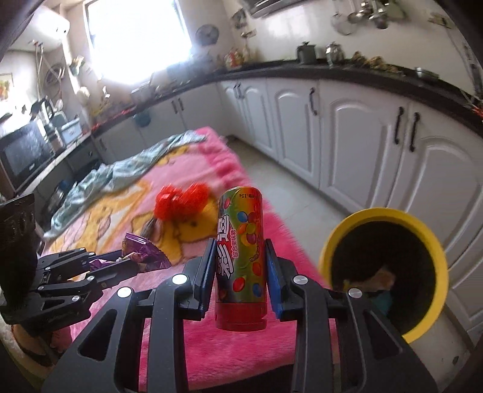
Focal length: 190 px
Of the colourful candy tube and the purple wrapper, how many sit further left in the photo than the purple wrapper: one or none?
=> None
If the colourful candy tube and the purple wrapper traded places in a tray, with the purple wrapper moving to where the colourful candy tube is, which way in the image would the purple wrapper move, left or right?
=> Right
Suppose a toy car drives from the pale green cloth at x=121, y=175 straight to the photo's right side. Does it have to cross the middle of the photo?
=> Yes
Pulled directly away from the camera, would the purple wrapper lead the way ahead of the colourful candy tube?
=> Yes
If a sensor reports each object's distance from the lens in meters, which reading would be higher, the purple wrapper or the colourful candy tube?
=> The purple wrapper
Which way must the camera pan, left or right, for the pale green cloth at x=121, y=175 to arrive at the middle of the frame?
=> Left
